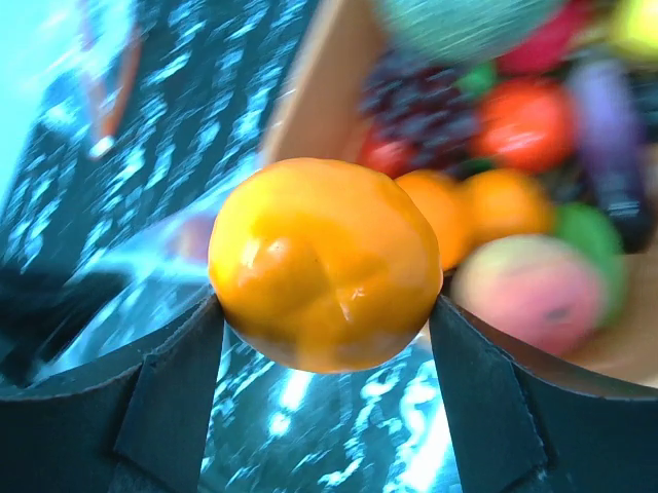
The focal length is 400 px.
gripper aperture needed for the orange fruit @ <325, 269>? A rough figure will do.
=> 8 centimeters.
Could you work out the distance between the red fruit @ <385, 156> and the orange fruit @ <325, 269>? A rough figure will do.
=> 23 centimeters.
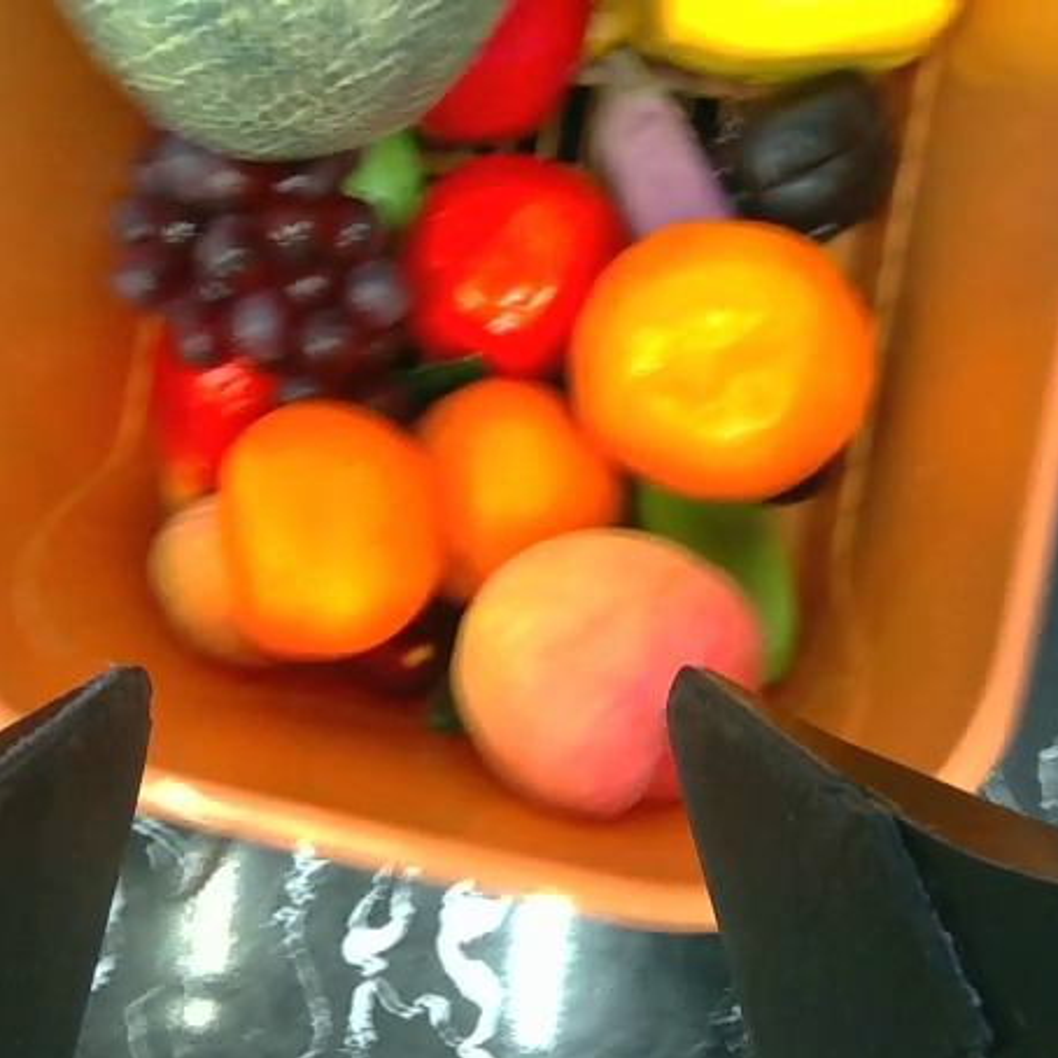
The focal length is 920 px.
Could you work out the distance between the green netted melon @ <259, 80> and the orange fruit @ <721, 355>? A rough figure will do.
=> 13 centimeters.
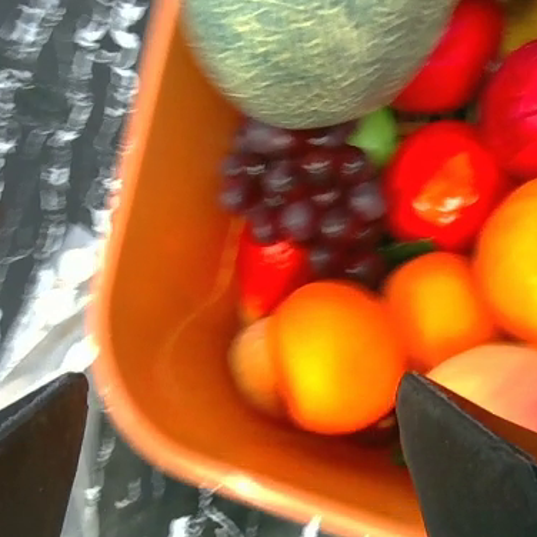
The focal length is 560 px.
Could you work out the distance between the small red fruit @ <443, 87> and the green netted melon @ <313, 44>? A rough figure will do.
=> 12 centimeters.
